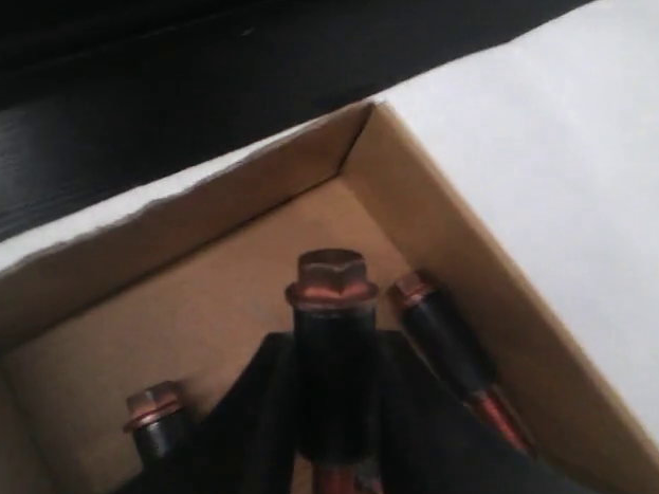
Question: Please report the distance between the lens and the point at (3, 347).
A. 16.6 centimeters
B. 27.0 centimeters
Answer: A

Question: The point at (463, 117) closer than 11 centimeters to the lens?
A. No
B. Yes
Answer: A

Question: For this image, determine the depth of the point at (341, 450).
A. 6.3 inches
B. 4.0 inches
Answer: B

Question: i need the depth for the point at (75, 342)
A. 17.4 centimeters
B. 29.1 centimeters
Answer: A

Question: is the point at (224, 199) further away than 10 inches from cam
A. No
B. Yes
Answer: A

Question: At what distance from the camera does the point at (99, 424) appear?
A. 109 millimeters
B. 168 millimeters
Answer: B

